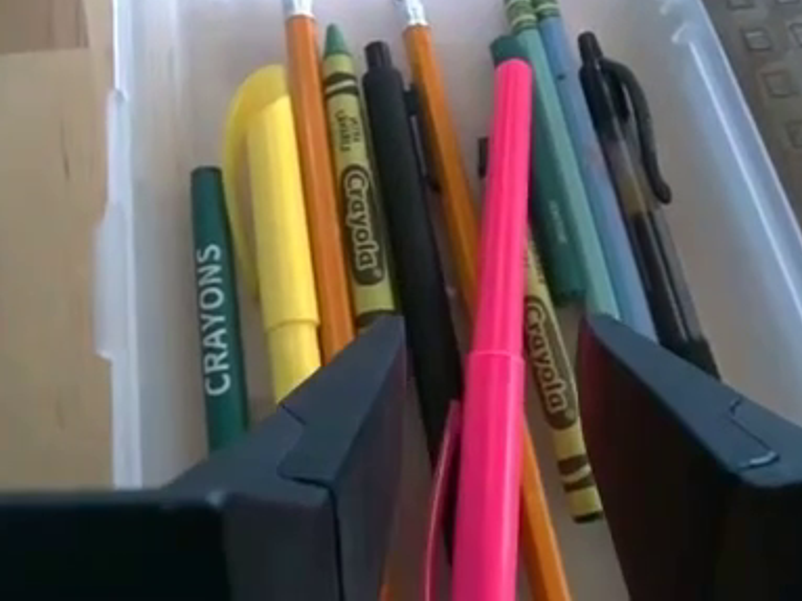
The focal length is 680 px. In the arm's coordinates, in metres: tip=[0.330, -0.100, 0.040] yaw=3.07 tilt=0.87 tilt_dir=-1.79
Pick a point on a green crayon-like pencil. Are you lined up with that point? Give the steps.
Green crayon-like pencil: pixel (212, 246)
Where the gripper would land if lowered straight down: (443, 402)
Gap right in the image: about -0.051 m
Gap up in the image: about 0.031 m
Image right, in the arm's axes = (cos(yaw), sin(yaw)) = (cos(3.07), sin(3.07)) = (-0.997, 0.072)
Image up, in the arm's axes = (-sin(yaw), cos(yaw)) = (-0.072, -0.997)
Move = gap right * image right + gap up * image up = -0.051 * (-0.997, 0.072) + 0.031 * (-0.072, -0.997) = (0.049, -0.035) m
New position = tip + move = (0.330, -0.100) + (0.049, -0.035) = (0.379, -0.135) m
Length of the move = sqrt(0.049^2 + (-0.035)^2) = 0.060 m
Lined up (within 0.02 m)? 0.060 >= 0.02, so no
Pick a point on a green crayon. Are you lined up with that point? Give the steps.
Green crayon: pixel (547, 216)
Where the gripper would land if lowered straight down: (443, 402)
Gap right in the image: about 0.026 m
Gap up in the image: about 0.046 m
Image right, in the arm's axes = (cos(yaw), sin(yaw)) = (cos(3.07), sin(3.07)) = (-0.997, 0.072)
Image up, in the arm's axes = (-sin(yaw), cos(yaw)) = (-0.072, -0.997)
Move = gap right * image right + gap up * image up = 0.026 * (-0.997, 0.072) + 0.046 * (-0.072, -0.997) = (-0.029, -0.044) m
New position = tip + move = (0.330, -0.100) + (-0.029, -0.044) = (0.301, -0.144) m
Length of the move = sqrt((-0.029)^2 + (-0.044)^2) = 0.053 m
Lined up (within 0.02 m)? 0.053 >= 0.02, so no
